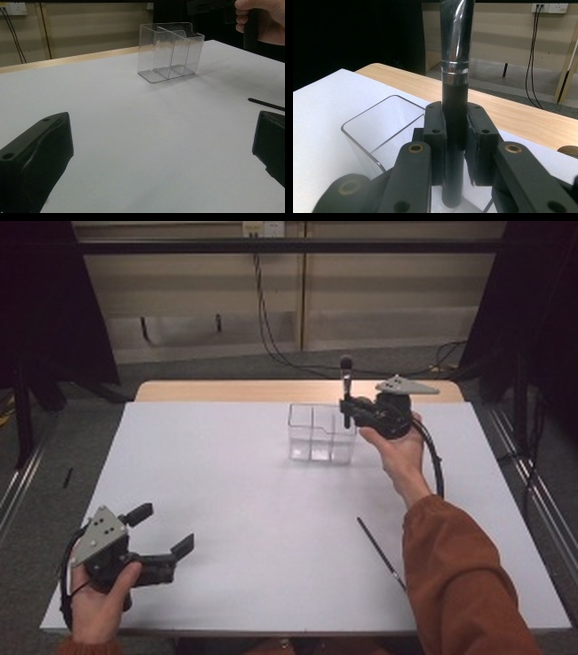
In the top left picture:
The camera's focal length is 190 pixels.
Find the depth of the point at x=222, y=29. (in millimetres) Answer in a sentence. The point at x=222, y=29 appears at a camera distance of 1170 millimetres.
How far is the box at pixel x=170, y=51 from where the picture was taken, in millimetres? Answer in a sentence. From where the picture was taken, the box at pixel x=170, y=51 is about 365 millimetres away.
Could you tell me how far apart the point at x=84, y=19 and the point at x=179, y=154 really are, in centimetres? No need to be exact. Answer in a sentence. The distance from the point at x=84, y=19 to the point at x=179, y=154 is 150 centimetres.
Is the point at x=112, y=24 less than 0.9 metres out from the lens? No.
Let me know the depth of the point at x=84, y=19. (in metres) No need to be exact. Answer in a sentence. The estimated depth of the point at x=84, y=19 from the camera is 1.45 metres.
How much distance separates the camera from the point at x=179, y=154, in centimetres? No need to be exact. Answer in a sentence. In camera coordinates, the point at x=179, y=154 has a depth of 24 centimetres.
